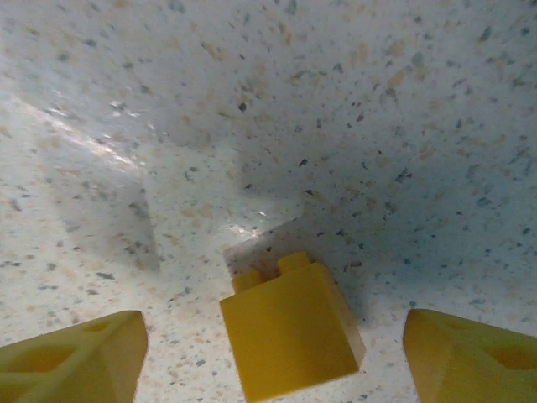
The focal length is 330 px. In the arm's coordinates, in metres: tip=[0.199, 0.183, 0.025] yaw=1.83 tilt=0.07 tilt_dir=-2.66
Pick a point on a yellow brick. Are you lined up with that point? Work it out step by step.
Yellow brick: pixel (290, 335)
Spot straight below the gripper: (274, 326)
Gap right in the image ~ 0.004 m
Gap up in the image ~ 0.001 m
Image right, in the arm's axes = (cos(yaw), sin(yaw)) = (cos(1.83), sin(1.83)) = (-0.256, 0.967)
Image up, in the arm's axes = (-sin(yaw), cos(yaw)) = (-0.967, -0.256)
Move = gap right * image right + gap up * image up = 0.004 * (-0.256, 0.967) + 0.001 * (-0.967, -0.256) = (-0.002, 0.004) m
Goal = tip + move = (0.199, 0.183) + (-0.002, 0.004) = (0.197, 0.187) m
Distance to move = sqrt((-0.002)**2 + 0.004**2) = 0.004 m
Lined up (within 0.02 m)? 0.004 < 0.02, so yes
